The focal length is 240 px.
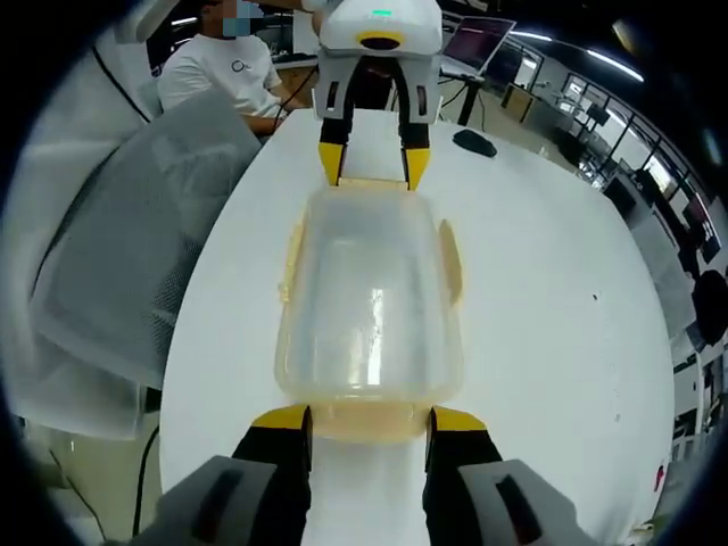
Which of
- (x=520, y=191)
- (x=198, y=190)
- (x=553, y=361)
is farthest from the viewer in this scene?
(x=520, y=191)

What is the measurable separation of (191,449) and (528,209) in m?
0.58

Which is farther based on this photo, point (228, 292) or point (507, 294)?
point (507, 294)

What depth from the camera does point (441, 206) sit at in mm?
308

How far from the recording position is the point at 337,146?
17.5 centimetres

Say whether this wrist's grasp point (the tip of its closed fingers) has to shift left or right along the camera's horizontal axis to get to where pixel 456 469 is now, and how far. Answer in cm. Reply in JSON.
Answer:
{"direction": "right", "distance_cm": 1.6}

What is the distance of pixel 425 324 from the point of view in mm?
192

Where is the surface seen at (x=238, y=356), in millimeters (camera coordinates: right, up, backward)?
(-118, -62, -195)

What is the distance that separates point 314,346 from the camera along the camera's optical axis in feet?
0.59

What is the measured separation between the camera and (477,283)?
0.25 meters

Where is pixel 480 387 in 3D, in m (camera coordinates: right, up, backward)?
(0.111, -0.094, -0.199)

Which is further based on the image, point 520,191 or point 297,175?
point 520,191

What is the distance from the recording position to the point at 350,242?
0.22 m

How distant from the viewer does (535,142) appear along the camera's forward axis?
2479 mm

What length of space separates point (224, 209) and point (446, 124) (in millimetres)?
547

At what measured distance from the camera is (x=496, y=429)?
178 mm

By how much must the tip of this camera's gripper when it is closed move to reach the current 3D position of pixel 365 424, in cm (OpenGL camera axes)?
(-1.1, -1.4, 1.8)

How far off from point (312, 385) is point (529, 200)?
468mm

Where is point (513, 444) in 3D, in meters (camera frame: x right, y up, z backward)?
(0.149, -0.155, -0.170)

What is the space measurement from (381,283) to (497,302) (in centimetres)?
14.4

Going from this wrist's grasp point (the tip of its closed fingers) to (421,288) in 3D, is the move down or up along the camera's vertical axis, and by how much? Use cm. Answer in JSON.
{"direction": "up", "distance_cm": 5.7}

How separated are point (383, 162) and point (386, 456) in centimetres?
39.3

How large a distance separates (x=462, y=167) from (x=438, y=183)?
0.09m

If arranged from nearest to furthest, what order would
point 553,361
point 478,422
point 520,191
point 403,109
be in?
1. point 478,422
2. point 403,109
3. point 553,361
4. point 520,191

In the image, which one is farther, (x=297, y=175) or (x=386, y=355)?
(x=297, y=175)

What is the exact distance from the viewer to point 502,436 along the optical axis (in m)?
0.17

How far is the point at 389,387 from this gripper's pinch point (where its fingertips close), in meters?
0.04
